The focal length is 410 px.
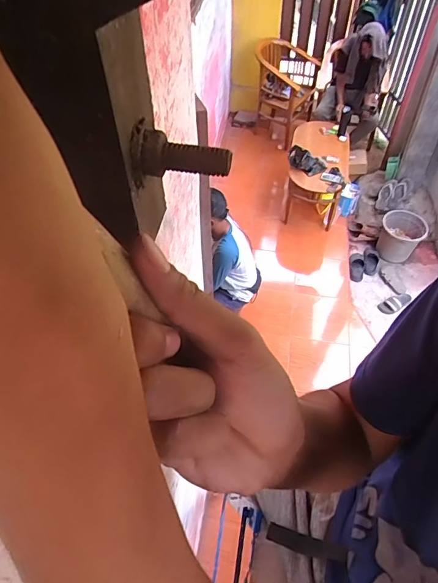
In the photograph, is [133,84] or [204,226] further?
[204,226]

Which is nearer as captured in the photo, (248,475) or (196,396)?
(196,396)

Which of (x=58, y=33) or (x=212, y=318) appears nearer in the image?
(x=58, y=33)

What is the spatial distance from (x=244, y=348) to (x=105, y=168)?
0.09 m

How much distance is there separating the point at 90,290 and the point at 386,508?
1.432ft

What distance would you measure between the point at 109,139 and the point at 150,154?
0.02m

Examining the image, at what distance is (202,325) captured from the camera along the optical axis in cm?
17.0

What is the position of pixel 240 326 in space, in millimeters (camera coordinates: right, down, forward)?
(9, 15, 177)

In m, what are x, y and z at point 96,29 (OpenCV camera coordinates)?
(-0.038, -0.081, 0.128)

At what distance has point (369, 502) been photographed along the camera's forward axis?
0.50 metres

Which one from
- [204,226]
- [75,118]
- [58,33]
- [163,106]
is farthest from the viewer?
[204,226]

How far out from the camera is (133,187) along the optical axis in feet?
0.60

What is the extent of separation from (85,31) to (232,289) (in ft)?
8.69

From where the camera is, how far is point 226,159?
0.18 m

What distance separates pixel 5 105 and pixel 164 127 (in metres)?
0.51

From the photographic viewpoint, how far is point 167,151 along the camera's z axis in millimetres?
181

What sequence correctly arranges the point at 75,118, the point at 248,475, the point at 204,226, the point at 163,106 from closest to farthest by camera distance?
1. the point at 75,118
2. the point at 248,475
3. the point at 163,106
4. the point at 204,226

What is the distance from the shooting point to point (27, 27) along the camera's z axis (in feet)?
0.43

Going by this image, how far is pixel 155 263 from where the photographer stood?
0.532 feet

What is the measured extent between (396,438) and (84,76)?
1.191ft

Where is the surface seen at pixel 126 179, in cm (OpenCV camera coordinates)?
(-3.9, -4.7, 17.4)

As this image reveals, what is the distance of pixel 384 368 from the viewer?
365 millimetres

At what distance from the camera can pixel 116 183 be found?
0.17m
